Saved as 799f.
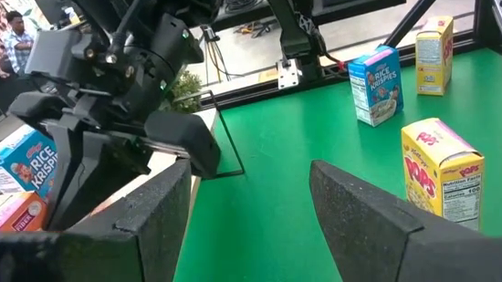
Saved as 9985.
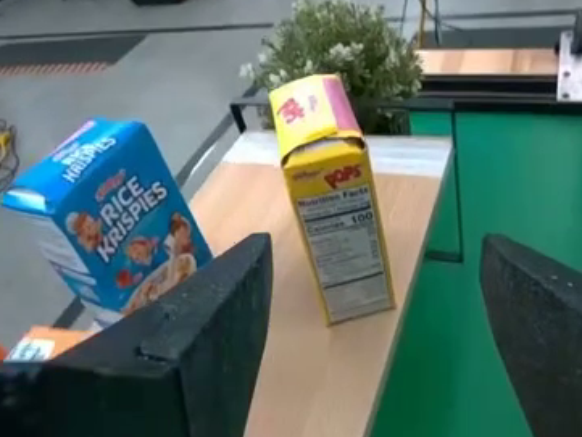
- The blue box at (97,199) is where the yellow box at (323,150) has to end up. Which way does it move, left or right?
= left
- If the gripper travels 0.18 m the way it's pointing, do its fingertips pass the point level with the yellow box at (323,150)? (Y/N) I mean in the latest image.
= Y
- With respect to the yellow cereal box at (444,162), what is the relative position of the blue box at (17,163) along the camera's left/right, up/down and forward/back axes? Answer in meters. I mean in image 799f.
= left by 0.418 / down by 0.003 / forward by 0.015
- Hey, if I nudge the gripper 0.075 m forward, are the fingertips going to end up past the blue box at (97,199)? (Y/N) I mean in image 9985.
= N
